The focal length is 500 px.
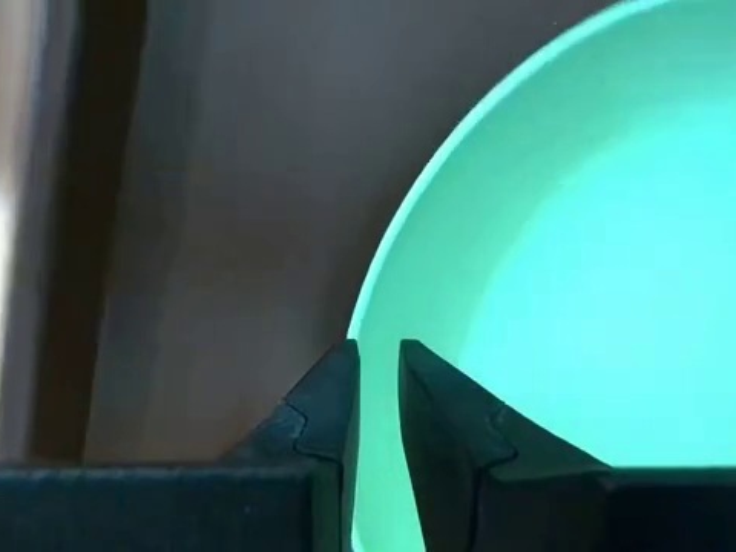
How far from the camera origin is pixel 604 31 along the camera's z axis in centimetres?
12.2

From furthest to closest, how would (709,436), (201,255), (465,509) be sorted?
(709,436)
(201,255)
(465,509)

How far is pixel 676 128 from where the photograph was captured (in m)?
0.155

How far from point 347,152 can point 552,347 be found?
0.307 feet

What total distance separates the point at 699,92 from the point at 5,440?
22.7 cm

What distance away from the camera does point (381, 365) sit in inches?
5.35

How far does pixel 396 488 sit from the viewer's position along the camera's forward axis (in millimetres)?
142

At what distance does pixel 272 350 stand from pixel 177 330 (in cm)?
3.2

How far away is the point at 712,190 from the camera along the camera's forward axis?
0.537ft

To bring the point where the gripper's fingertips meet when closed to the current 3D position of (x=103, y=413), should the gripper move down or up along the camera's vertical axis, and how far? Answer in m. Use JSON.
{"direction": "down", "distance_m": 0.026}

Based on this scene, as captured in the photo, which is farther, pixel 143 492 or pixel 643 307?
pixel 643 307

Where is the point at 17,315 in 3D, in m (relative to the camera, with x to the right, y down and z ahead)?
(-0.098, 0.011, 0.132)

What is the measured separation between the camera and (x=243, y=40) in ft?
0.490

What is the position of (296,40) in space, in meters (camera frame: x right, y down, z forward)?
(-0.022, -0.073, 0.153)

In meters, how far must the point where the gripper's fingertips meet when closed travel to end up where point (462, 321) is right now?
0.055

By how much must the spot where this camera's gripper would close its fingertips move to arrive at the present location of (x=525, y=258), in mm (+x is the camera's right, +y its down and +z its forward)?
(46, -26, 50)

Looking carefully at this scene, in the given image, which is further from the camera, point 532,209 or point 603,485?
point 532,209

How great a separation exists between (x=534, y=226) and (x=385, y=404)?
0.072 metres

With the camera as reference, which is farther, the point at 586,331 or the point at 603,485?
the point at 586,331

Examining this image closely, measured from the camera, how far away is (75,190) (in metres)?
0.135

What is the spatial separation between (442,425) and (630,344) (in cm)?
12.5

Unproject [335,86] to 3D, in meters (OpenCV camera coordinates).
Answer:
(-0.011, -0.060, 0.158)

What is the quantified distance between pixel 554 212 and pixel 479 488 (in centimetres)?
11.5

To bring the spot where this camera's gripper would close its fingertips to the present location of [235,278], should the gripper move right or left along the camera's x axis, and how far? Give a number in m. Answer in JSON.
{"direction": "left", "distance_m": 0.047}

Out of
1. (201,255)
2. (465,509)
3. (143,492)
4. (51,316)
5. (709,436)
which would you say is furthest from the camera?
(709,436)

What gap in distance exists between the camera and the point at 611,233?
0.163m

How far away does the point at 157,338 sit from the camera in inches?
6.24
